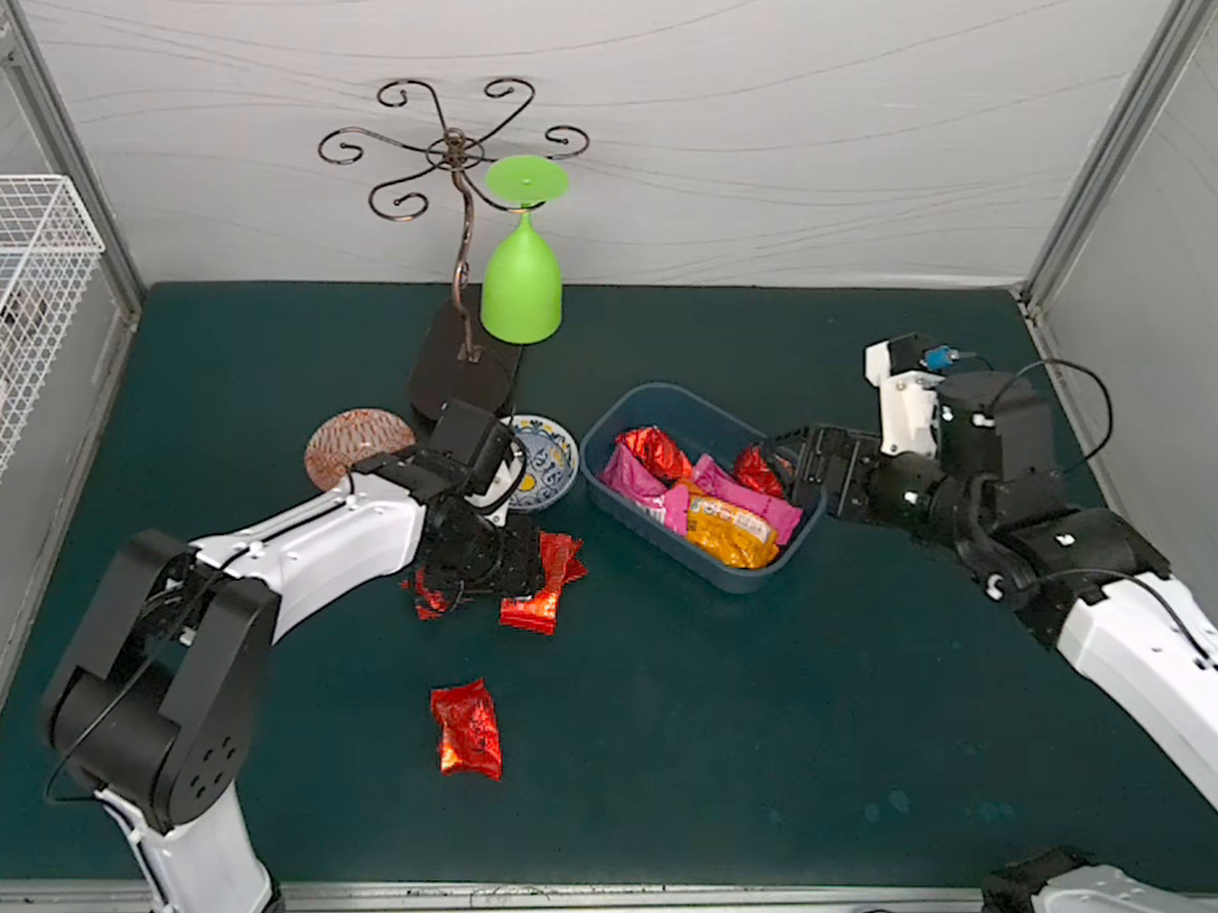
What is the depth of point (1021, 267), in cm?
125.3
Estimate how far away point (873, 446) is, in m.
0.707
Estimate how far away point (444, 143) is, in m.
0.923
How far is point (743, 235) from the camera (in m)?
1.199
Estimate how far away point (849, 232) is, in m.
1.202
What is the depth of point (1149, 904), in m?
0.583
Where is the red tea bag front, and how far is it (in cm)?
(468, 736), 85.4 cm
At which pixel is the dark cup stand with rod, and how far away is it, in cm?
(465, 373), 114.0 cm
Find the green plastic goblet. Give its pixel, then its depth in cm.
(521, 281), 91.9 cm
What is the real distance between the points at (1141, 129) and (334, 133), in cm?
87.1
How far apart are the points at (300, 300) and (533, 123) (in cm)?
45.8
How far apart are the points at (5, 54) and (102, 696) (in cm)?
74.5
